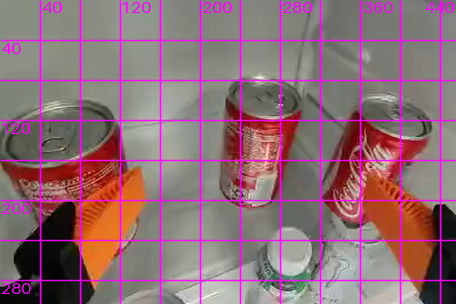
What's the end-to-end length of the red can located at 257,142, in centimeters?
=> 10.4 cm
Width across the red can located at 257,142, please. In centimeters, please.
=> 4.8 cm
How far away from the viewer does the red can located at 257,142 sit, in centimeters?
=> 18.5 cm
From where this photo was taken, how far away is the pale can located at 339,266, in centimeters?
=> 27.2 cm
